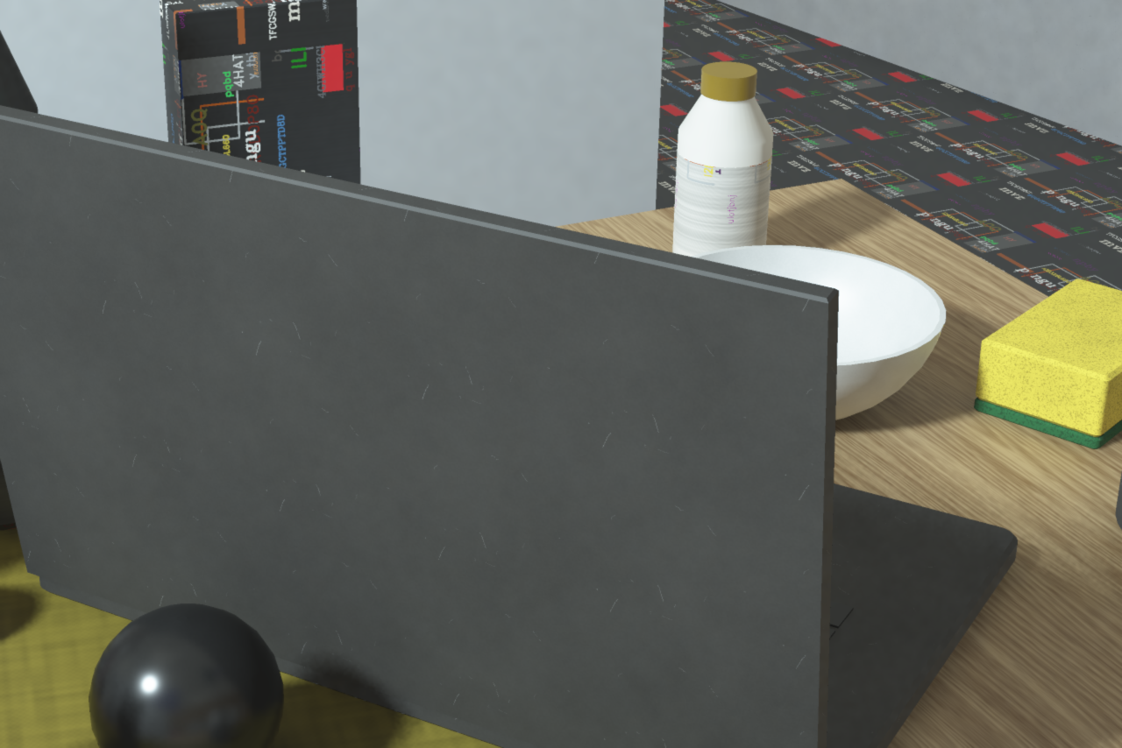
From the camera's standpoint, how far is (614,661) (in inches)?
27.73

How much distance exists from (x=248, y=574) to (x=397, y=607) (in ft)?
0.219

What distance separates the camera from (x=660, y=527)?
66.2 cm

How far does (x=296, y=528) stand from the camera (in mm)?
749

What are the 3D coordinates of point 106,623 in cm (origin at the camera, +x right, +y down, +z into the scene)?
(-18.1, 9.9, 82.8)

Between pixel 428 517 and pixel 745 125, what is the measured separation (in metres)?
0.475

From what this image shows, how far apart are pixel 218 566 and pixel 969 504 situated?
34.8 cm

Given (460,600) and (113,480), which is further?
(113,480)

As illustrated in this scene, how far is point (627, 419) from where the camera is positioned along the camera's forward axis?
64.6 centimetres

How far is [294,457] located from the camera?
0.730 metres

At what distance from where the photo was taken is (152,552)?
79.8 cm

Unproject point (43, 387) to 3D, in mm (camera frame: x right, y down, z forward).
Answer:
(-193, 5, 779)

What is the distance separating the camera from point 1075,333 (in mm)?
1014

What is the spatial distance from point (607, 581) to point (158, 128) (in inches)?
30.19

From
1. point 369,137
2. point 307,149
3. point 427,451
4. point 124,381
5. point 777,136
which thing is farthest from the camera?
point 777,136

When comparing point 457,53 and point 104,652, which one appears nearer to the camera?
point 104,652

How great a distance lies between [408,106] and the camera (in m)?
1.441
